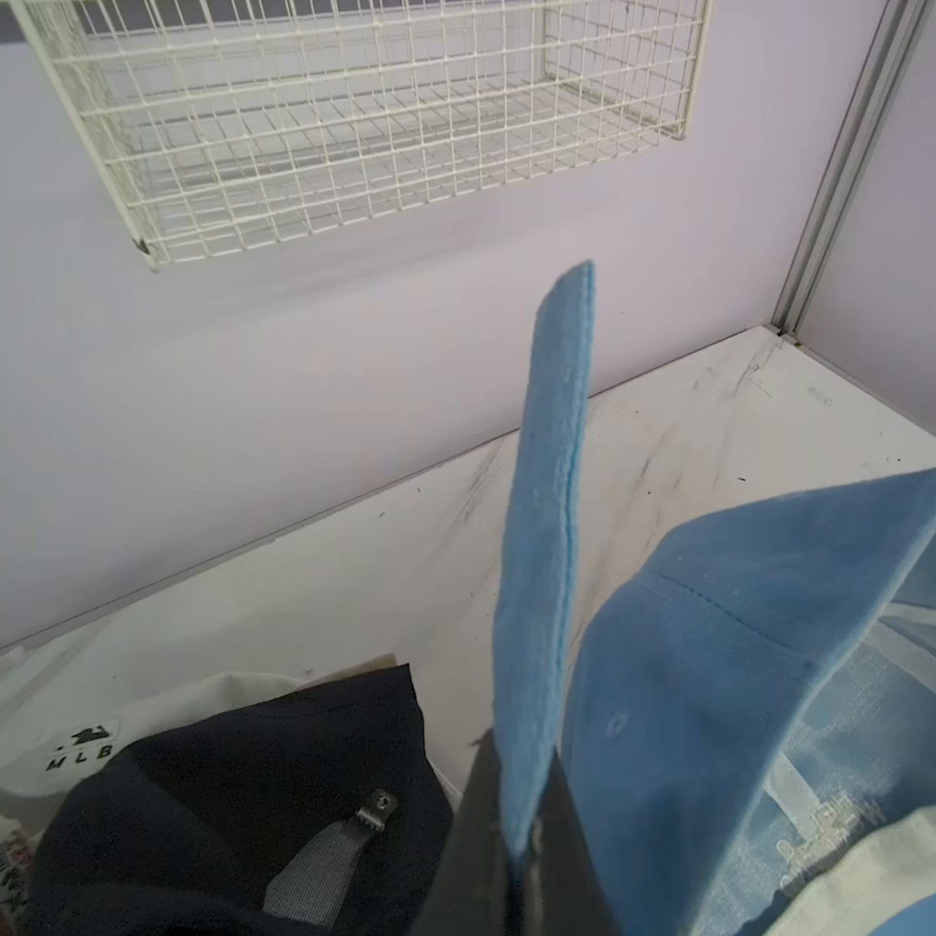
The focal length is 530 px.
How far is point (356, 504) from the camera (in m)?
0.52
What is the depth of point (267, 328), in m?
0.40
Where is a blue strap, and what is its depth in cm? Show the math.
Location: (536, 596)
Edges: (502, 559), (576, 567)
Apparent size = √((576 − 502)² + (567 − 559)²) = 74 px
Actual size ≈ 1.2 cm
Distance from the camera = focal length × actual size / apparent size = 530 × 1.2 / 74 = 8.6 cm
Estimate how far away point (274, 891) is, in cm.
26.1
